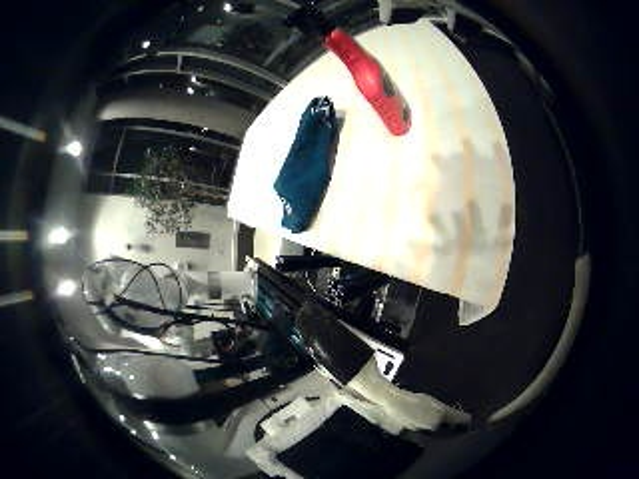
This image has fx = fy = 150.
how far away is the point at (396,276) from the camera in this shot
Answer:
around 24.2 cm
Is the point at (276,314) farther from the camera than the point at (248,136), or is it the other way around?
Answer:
the point at (248,136)
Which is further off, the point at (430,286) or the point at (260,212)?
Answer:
the point at (260,212)
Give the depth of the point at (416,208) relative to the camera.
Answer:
around 22.6 cm
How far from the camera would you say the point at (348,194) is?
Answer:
around 33.1 cm
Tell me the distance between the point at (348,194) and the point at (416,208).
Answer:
around 15.1 cm
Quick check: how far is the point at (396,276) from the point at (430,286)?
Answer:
around 6.1 cm
